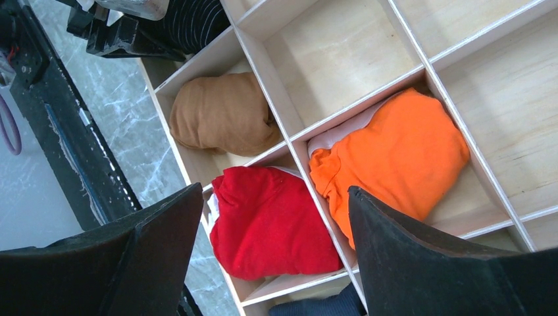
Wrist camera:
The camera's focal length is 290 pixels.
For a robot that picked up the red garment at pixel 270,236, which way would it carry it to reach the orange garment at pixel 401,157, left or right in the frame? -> Right.
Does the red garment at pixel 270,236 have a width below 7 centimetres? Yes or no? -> No.
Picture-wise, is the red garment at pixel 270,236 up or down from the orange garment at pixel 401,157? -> Down.
